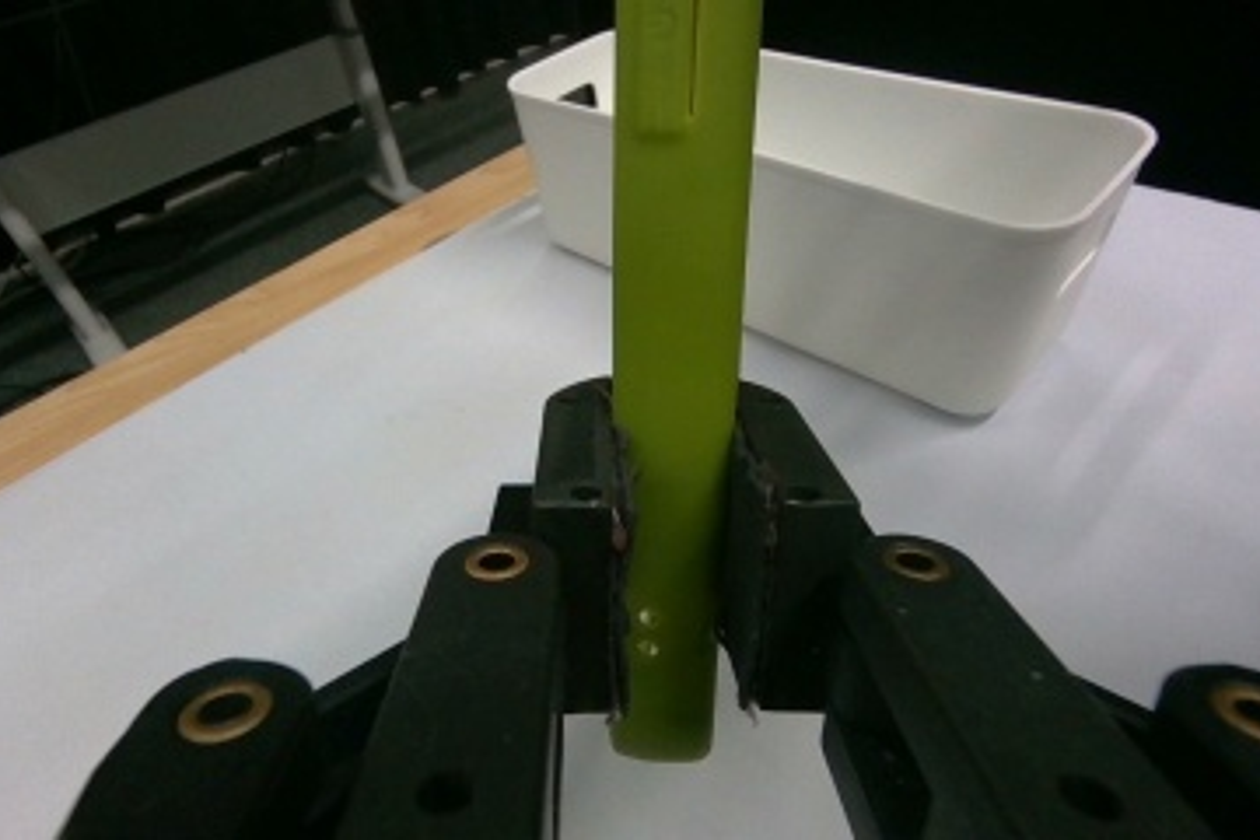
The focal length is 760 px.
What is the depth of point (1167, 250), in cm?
37.7
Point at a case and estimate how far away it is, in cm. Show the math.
Position in the image: (684, 351)
Edges: (614, 378), (737, 382)
Apparent size = sqrt((737 - 614)^2 + (382 - 378)^2) = 123 px
Physical size ≈ 1.4 cm
Distance = focal length * physical size / apparent size = 760 * 1.4 / 123 = 8.7 cm
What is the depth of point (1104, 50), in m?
0.566
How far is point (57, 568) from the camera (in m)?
0.315
